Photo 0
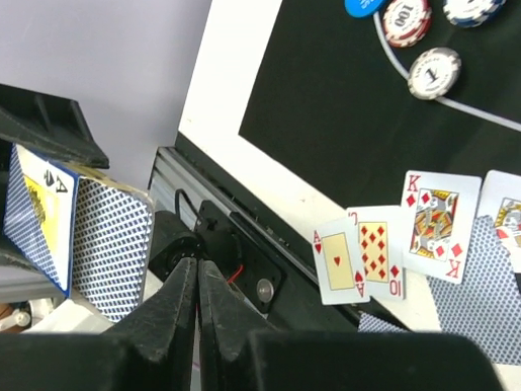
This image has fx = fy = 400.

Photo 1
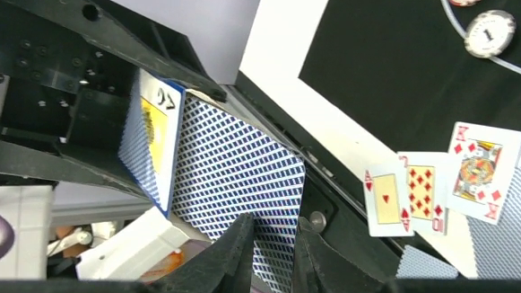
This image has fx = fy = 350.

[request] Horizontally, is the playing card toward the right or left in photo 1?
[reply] right
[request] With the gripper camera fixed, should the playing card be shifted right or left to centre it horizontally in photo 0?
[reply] left
